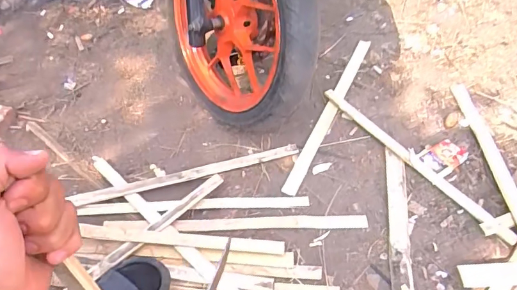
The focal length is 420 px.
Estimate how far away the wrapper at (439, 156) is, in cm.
90.8
